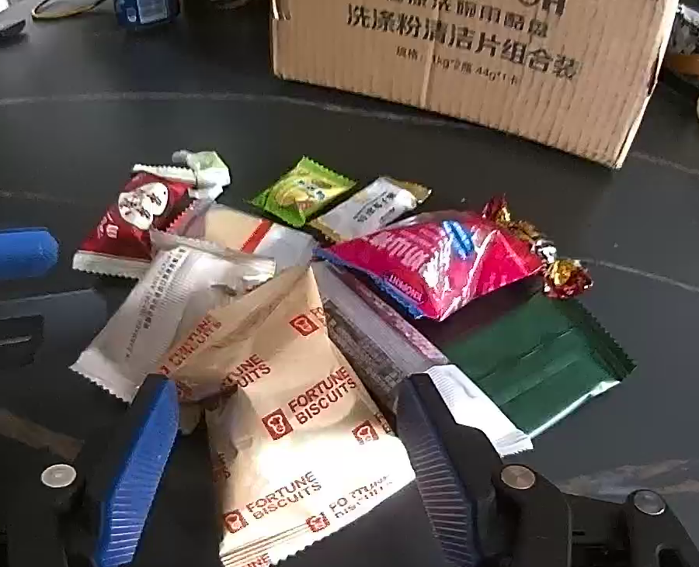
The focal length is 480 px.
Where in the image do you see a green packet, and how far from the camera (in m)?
(537, 357), 0.162 m

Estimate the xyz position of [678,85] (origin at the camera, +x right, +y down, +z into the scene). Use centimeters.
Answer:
(34.3, -19.0, 37.3)

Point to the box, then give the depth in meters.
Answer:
(467, 8), 0.216 meters

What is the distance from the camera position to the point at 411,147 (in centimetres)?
25.9

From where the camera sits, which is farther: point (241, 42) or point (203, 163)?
point (241, 42)

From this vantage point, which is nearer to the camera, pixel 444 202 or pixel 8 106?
pixel 444 202

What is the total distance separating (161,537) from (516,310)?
147 millimetres

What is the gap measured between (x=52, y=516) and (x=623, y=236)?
10.33 inches

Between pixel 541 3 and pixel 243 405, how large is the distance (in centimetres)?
22.7

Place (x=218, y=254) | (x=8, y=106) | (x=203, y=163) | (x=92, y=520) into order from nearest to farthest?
1. (x=92, y=520)
2. (x=218, y=254)
3. (x=203, y=163)
4. (x=8, y=106)

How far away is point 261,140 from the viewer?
254 mm

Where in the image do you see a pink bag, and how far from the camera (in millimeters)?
(436, 264), 163 millimeters

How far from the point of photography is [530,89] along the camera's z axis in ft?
0.78

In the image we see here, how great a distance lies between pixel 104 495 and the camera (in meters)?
0.07

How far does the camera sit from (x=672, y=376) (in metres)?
0.17

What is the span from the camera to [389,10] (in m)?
0.23

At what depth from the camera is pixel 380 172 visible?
0.24 m

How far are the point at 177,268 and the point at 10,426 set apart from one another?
0.290ft

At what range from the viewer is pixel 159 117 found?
10.54 inches

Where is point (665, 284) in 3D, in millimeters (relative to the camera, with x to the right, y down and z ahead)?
(162, 3, 206)
